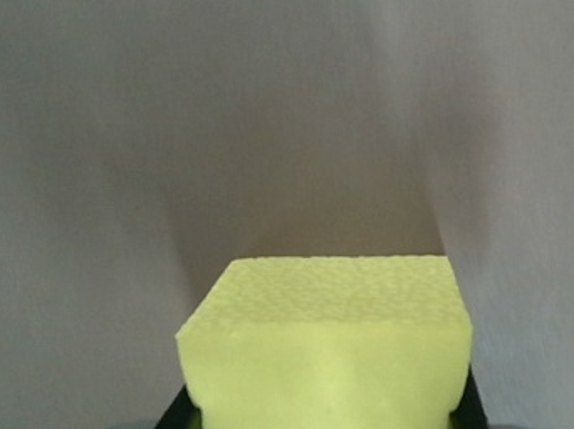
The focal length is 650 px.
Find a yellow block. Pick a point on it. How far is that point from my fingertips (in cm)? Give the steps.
Where the fingertips would meet: at (333, 415), depth: about 16.4 cm
Yellow block: at (326, 364), depth: about 12.6 cm
Forward = object depth - fingertip depth = 12.6 - 16.4 = -3.8 cm
Right of the fingertips: about 0.1 cm
Down from the fingertips: about -2.4 cm
Straight-line distance = sqrt(forward^2 + right^2 + down^2) = sqrt((-3.8)^2 + 0.1^2 + (-2.4)^2) = 4.5 cm
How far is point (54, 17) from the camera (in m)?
0.173
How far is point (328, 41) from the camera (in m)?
0.176
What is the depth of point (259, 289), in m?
0.149
